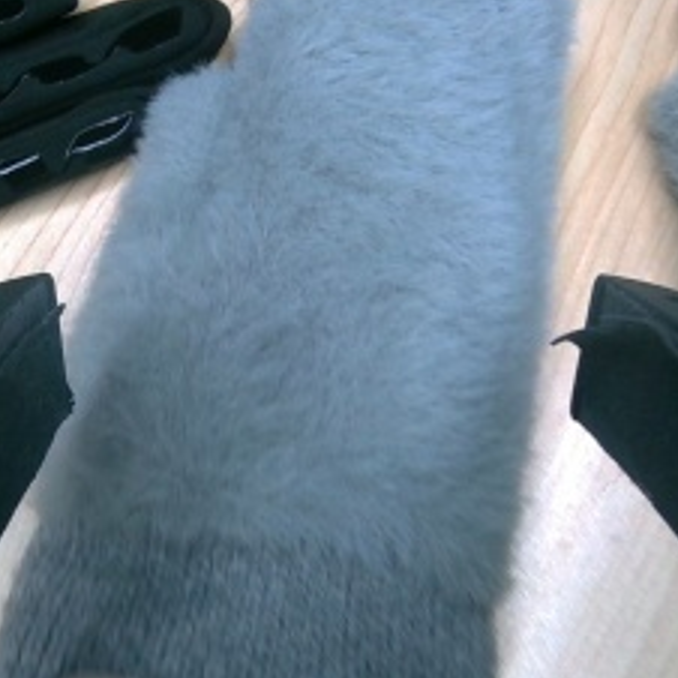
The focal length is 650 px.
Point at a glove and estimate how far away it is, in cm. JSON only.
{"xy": [277, 241], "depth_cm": 14.4}
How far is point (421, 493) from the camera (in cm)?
12.1
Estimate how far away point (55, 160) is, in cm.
15.5
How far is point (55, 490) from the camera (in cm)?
12.3
